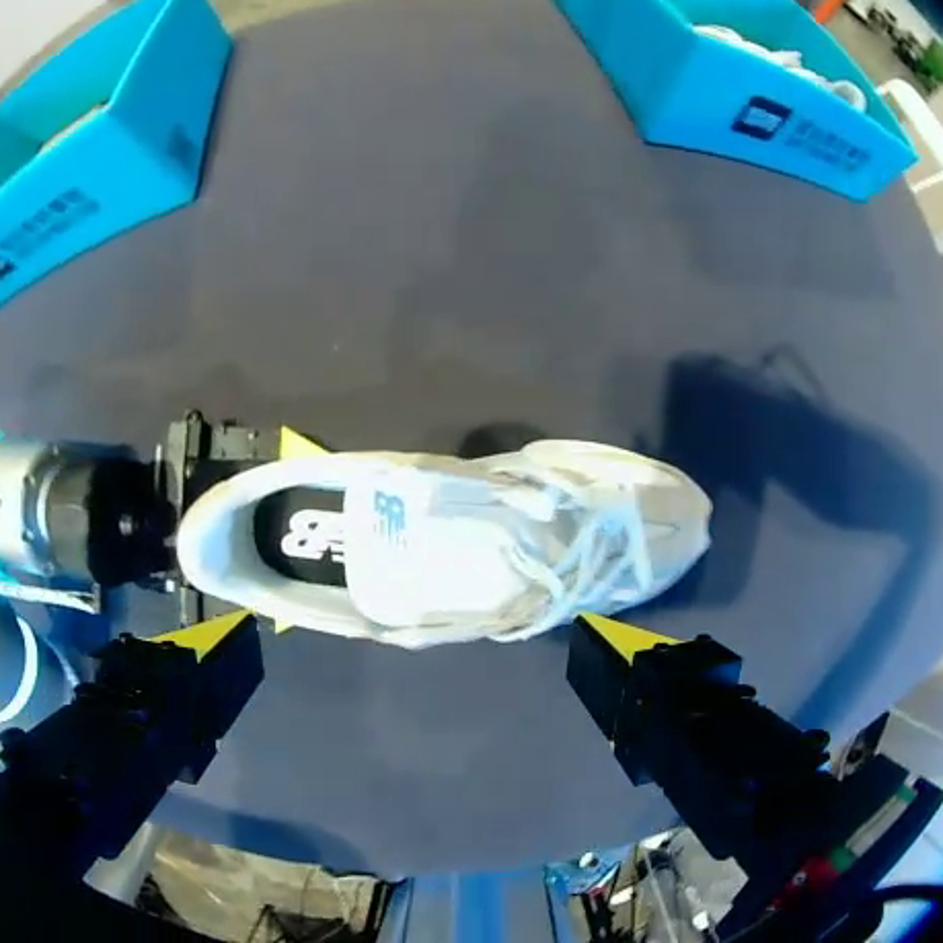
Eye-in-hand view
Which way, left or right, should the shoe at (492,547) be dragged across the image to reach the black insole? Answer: left
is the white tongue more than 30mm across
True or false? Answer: True.
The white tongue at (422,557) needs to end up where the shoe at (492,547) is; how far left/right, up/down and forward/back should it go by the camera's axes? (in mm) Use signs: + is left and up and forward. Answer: -30, 2, 9
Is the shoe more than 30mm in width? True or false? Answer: True.
